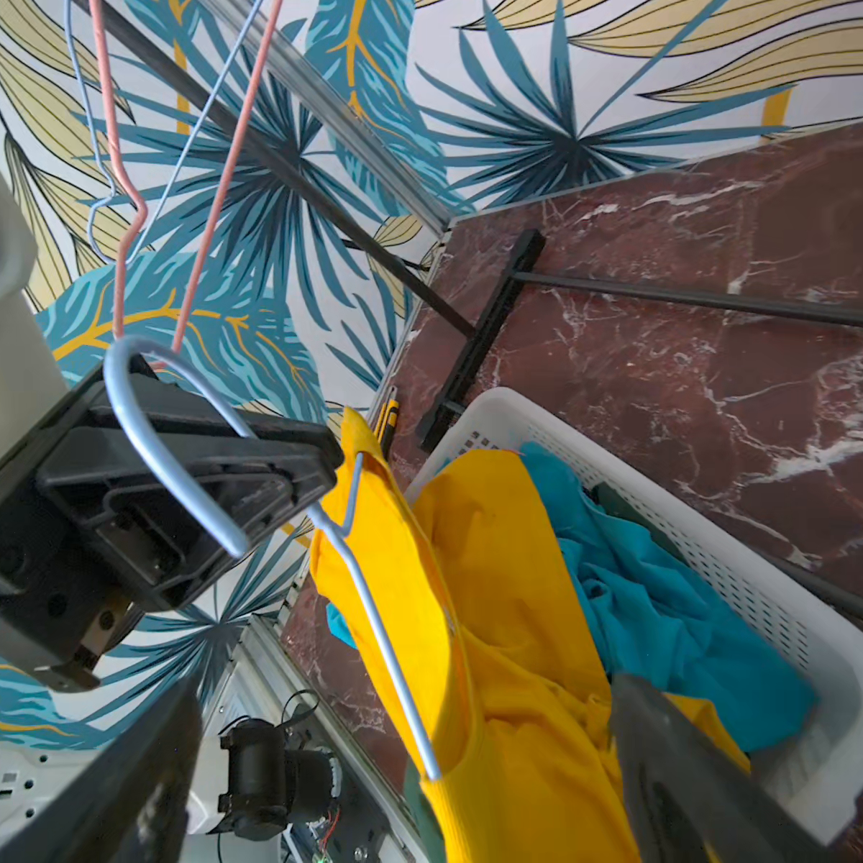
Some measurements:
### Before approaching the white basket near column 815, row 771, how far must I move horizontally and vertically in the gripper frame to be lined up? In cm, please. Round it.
right 20 cm, down 16 cm

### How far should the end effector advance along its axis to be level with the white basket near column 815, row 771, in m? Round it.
0.08 m

